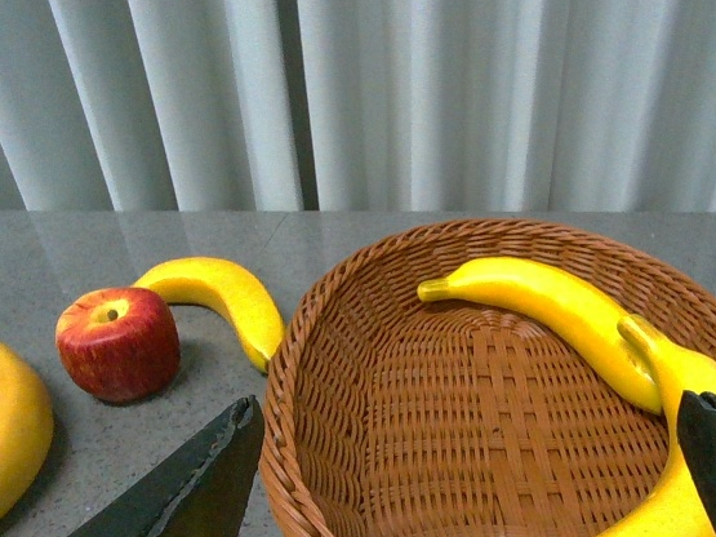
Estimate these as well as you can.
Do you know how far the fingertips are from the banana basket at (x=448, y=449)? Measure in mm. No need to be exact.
195mm
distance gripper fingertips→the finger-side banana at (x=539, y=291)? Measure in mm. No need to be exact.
280mm
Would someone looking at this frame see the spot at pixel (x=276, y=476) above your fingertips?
no
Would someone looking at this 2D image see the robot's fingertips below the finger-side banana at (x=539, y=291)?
yes
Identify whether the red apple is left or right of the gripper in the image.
left
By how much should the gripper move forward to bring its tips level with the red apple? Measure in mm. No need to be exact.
176mm
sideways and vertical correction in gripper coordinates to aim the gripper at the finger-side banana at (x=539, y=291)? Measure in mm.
81mm to the right, then 114mm down
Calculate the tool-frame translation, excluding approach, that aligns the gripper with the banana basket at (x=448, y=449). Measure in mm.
11mm to the right, then 149mm down
